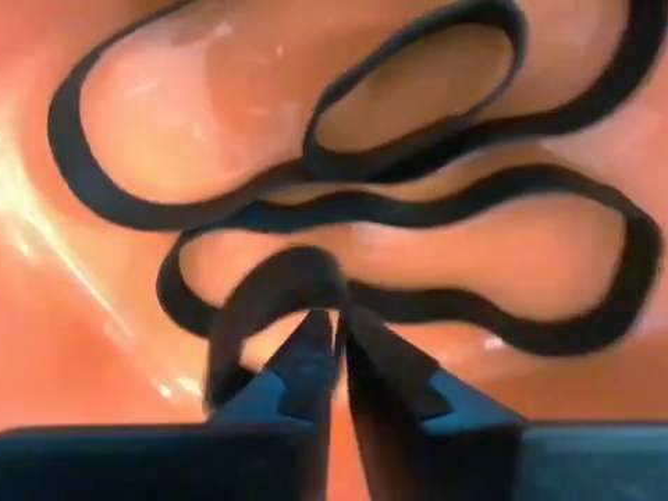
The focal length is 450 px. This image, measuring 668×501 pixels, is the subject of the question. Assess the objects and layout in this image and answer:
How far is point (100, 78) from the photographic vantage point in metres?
0.118

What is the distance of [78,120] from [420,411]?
0.122m

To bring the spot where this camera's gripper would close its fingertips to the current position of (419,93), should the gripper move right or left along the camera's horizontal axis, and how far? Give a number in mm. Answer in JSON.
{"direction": "right", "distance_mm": 19}

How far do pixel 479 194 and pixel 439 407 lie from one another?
3.19 inches

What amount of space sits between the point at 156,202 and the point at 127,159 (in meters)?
0.015

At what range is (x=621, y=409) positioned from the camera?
14.6 centimetres

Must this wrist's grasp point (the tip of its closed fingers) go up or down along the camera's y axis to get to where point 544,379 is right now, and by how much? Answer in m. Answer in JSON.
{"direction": "down", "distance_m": 0.024}

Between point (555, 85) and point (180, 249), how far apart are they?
11.7 cm

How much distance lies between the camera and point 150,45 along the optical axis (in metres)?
0.113

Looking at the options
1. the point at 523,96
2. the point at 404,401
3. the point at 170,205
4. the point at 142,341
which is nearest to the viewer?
the point at 404,401

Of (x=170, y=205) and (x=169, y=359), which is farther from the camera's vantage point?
(x=169, y=359)

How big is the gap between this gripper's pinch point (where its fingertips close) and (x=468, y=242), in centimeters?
5.1

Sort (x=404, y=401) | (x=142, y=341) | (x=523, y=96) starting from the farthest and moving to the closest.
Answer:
(x=142, y=341), (x=523, y=96), (x=404, y=401)

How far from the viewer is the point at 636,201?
0.420ft

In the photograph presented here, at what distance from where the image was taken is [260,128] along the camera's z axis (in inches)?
4.85

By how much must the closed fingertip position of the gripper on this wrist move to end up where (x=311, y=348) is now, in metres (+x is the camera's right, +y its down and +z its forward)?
(-0.006, -0.001, -0.029)

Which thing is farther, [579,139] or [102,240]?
[102,240]

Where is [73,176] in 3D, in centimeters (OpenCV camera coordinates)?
(-8.1, -2.3, 13.4)

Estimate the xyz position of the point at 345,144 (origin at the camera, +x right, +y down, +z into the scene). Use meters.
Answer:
(0.003, -0.029, 0.125)

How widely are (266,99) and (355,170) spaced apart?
3.1cm

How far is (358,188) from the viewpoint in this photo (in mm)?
132

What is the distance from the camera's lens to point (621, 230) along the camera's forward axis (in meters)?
0.133

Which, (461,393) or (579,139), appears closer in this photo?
(461,393)

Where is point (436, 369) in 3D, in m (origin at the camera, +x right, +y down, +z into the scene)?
(0.016, 0.019, 0.074)

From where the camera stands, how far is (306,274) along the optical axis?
139mm

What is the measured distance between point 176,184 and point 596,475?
0.124 metres

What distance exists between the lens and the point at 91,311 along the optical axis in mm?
153
